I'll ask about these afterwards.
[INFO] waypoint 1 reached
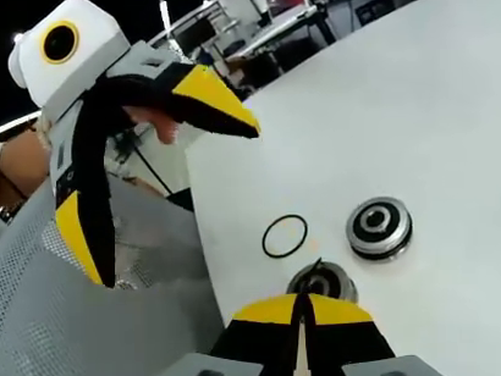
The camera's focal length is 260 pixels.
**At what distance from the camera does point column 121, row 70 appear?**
0.136m.

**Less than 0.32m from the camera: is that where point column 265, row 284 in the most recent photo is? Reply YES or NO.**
YES.

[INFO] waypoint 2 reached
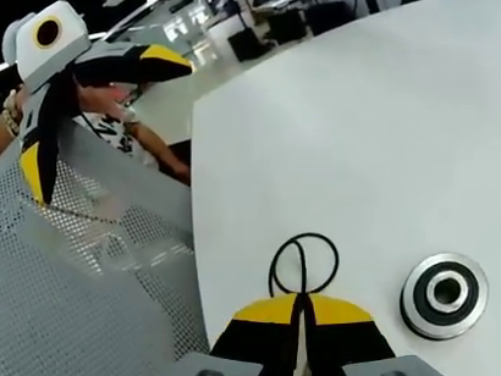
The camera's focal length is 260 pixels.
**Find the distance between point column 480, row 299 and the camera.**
0.070m.

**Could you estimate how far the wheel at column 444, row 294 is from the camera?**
0.084m.

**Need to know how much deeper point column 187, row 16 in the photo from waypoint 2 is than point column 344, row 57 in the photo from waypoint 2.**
3.744m.

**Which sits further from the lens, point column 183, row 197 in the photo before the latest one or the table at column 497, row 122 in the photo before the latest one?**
Point column 183, row 197 in the photo before the latest one.

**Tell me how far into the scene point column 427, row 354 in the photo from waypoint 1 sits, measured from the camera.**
0.088m.

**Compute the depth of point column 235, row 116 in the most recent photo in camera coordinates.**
0.348m.

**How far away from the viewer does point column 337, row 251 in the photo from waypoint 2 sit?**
0.145m.

